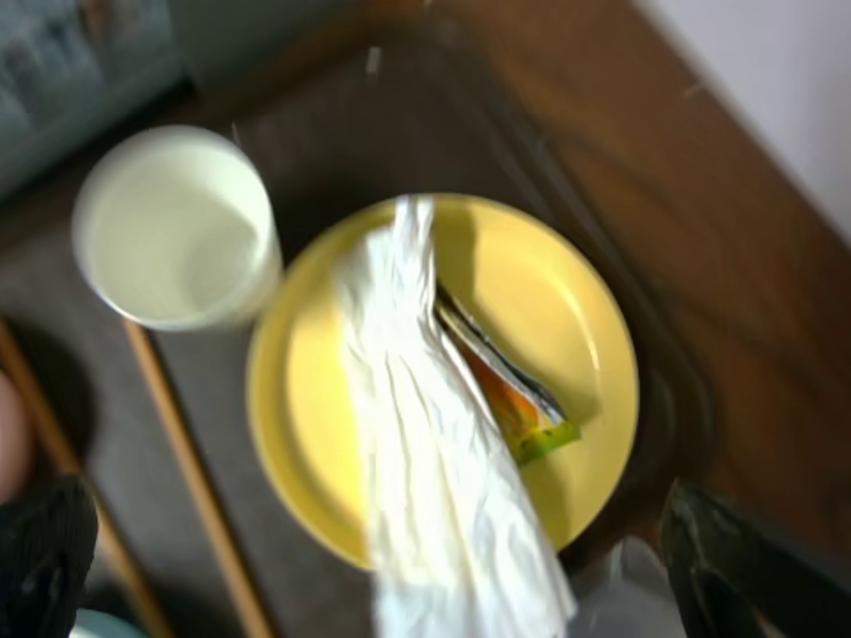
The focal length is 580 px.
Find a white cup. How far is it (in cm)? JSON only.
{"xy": [172, 224], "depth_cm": 25.2}
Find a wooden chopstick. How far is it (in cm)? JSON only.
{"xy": [50, 435], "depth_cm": 30.6}
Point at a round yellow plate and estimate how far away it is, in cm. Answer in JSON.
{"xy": [515, 273], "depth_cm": 31.0}
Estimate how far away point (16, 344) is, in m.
0.32
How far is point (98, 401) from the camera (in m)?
0.31
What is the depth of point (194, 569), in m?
0.29
